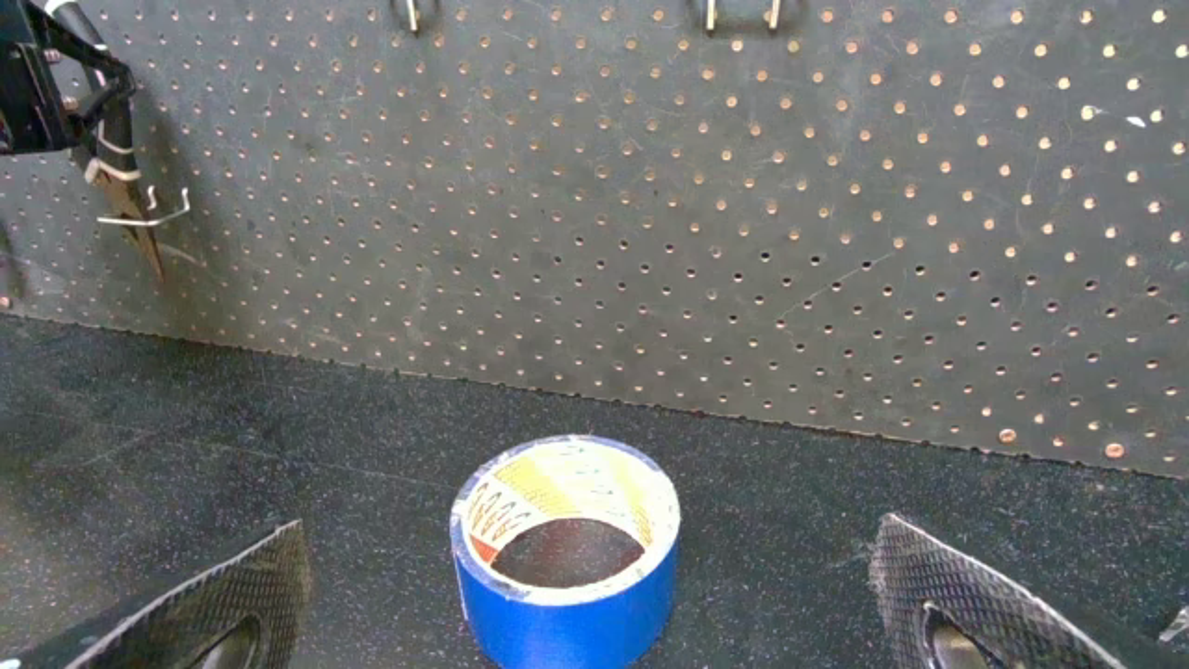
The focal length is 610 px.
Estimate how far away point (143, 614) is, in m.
0.067
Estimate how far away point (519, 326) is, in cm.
38.3
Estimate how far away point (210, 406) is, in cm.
39.0
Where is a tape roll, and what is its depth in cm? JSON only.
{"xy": [567, 511], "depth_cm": 29.7}
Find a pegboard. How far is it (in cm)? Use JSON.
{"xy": [823, 222], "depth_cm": 30.9}
